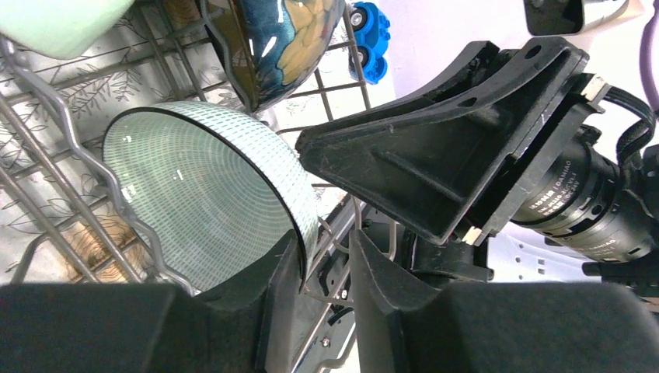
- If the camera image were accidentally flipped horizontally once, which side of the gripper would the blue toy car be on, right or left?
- left
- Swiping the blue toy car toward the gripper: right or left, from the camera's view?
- left
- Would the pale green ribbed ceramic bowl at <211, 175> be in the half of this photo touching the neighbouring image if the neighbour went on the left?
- yes
